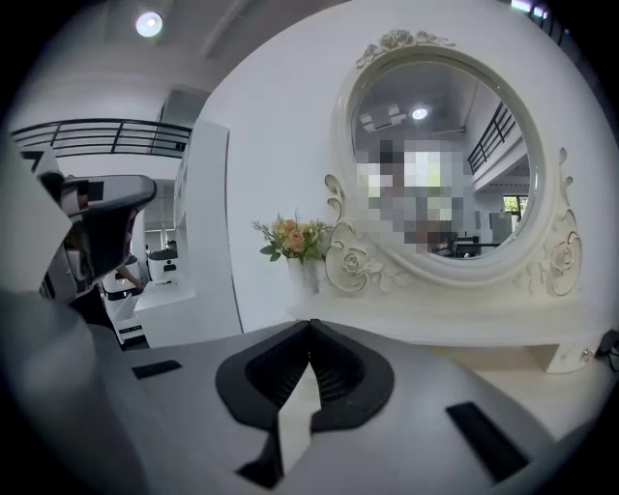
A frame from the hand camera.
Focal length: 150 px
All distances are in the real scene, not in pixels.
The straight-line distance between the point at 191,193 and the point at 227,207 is 0.23m.
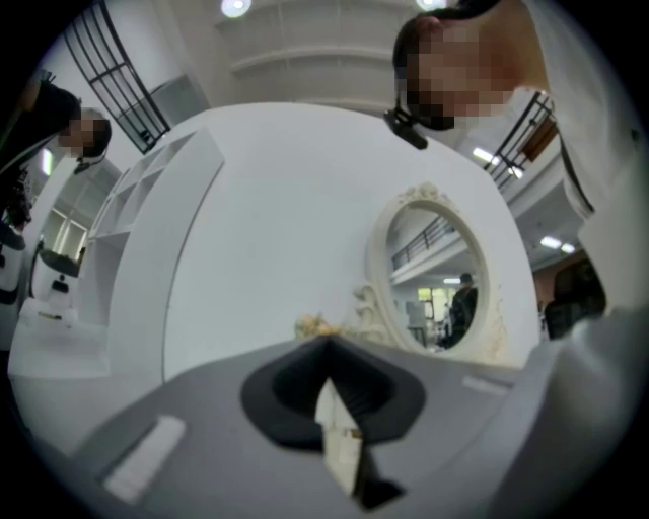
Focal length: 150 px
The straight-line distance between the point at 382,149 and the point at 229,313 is 1.08m.
